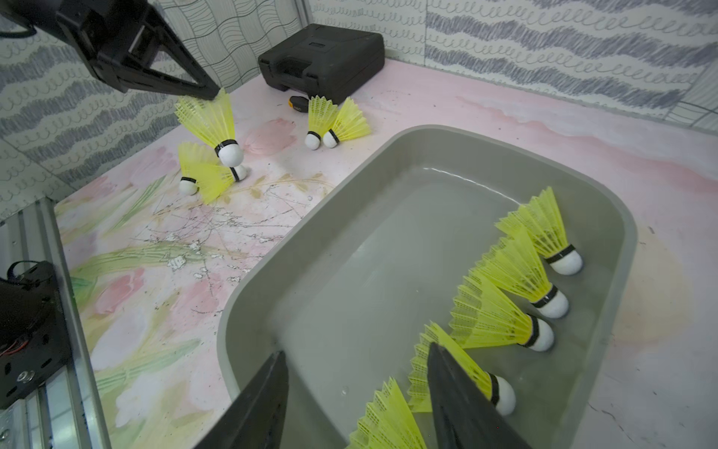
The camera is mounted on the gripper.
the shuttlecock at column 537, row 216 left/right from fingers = 176 mm right
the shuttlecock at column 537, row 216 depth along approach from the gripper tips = 160 mm
